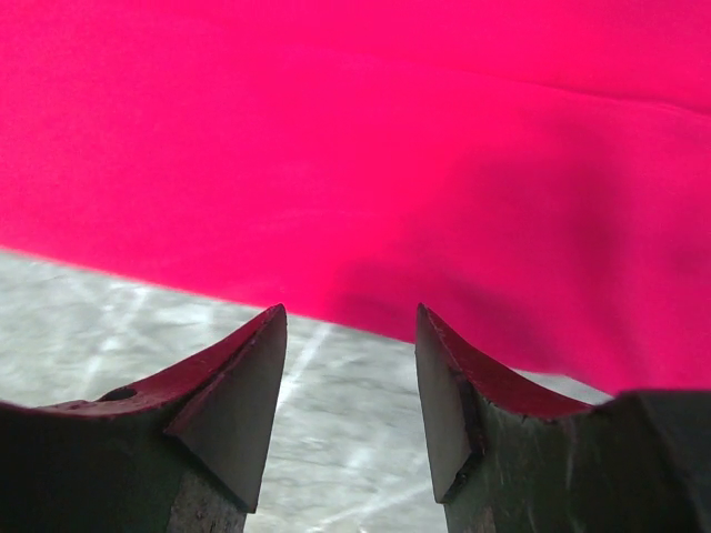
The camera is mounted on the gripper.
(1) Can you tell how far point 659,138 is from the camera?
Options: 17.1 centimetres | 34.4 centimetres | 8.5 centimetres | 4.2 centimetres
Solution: 17.1 centimetres
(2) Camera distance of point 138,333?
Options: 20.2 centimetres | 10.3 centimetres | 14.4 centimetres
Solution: 20.2 centimetres
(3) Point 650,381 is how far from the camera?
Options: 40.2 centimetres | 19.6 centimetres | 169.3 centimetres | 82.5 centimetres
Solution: 19.6 centimetres
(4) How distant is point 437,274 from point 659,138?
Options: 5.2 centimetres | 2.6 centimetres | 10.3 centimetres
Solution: 10.3 centimetres
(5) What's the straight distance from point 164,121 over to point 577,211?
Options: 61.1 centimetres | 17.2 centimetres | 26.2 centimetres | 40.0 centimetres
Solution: 17.2 centimetres
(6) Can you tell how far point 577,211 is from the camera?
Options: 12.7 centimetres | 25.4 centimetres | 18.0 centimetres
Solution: 18.0 centimetres
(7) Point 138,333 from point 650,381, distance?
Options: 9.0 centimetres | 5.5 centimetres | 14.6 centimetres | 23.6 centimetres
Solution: 23.6 centimetres
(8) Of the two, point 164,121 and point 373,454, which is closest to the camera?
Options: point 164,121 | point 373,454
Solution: point 164,121
